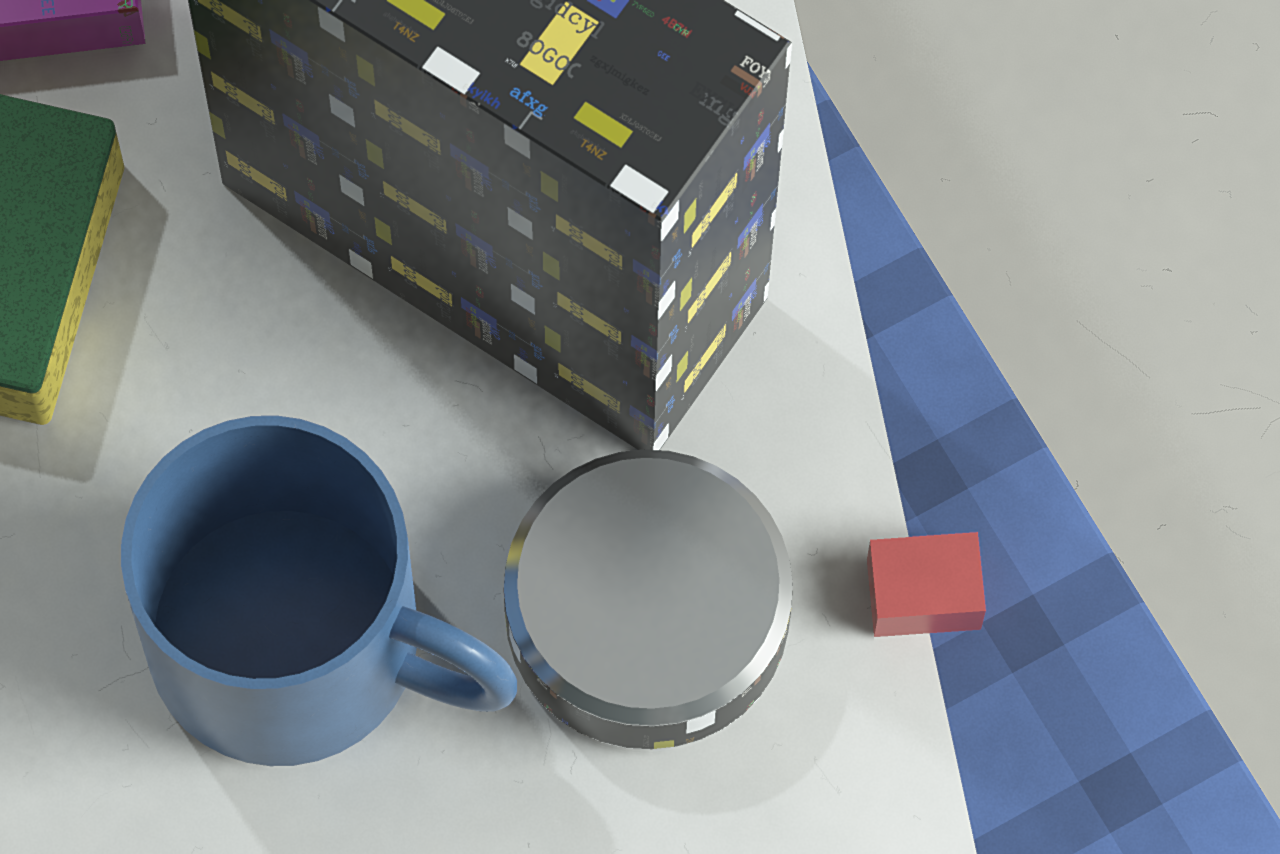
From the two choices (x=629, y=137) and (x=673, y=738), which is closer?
(x=629, y=137)

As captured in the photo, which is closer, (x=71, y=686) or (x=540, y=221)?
(x=540, y=221)

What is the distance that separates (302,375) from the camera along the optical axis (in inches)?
59.94

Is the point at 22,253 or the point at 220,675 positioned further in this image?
the point at 22,253

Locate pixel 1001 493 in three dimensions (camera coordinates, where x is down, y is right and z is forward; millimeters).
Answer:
(20, 109, 1513)

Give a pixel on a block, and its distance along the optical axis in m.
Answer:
(926,584), 1.482 m

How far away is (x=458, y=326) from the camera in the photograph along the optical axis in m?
1.52

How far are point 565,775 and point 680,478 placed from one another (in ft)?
0.31

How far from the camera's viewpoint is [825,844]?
1.48 meters

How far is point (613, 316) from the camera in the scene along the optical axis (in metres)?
1.42

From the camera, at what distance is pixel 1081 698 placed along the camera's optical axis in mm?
1492

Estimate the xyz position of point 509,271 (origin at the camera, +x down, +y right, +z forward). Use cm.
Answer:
(-4.5, -3.8, 144.2)

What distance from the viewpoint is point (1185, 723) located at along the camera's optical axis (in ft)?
4.89

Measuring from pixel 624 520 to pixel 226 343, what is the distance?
143 millimetres

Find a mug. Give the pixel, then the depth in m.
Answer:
(286,595), 1.496 m

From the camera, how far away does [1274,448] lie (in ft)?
7.83

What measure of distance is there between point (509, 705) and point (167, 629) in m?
0.10

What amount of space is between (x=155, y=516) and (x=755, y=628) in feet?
0.58

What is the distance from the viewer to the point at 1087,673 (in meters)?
1.49
